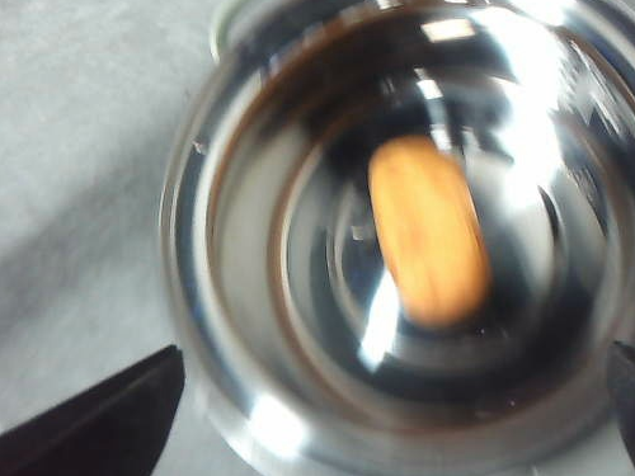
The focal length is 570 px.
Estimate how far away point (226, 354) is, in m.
0.245
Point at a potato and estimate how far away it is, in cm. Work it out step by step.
Location: (429, 238)
Edge pixels: (403, 138), (453, 323)
Span in the image = √((453 − 403)² + (323 − 138)²) = 192 px
Real span ≈ 9.9 cm
Depth = focal length × real span ÷ span in the image = 570 × 9.9 ÷ 192 = 29.4 cm
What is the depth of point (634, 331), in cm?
22.6
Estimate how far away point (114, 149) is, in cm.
44.0
